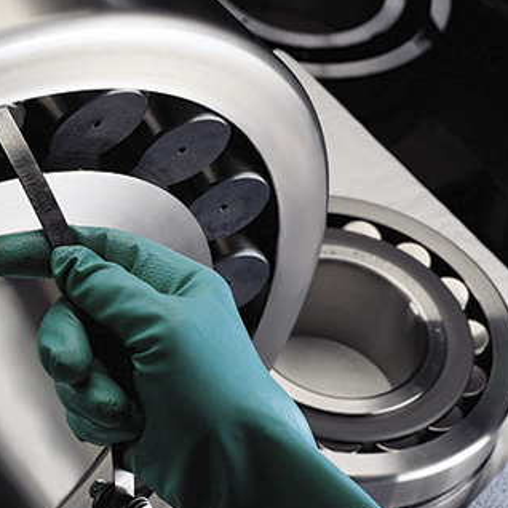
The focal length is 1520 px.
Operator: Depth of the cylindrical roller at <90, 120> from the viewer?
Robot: 0.801 m.
